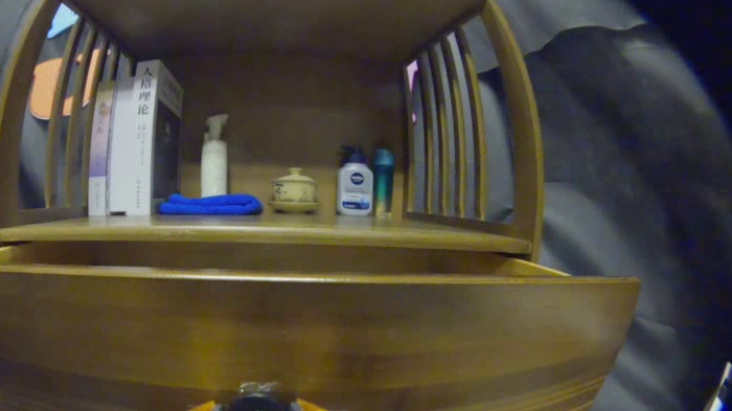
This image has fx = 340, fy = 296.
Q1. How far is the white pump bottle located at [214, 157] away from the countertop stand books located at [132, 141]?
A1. Just about 15.8cm.

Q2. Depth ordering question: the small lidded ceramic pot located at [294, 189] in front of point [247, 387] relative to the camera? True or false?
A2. False.

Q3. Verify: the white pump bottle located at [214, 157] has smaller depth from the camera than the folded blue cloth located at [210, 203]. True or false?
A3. False.

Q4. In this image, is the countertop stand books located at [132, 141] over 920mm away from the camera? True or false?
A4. False.

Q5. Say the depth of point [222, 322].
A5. Its depth is about 11.9cm.

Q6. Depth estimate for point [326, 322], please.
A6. That's 13.4cm.

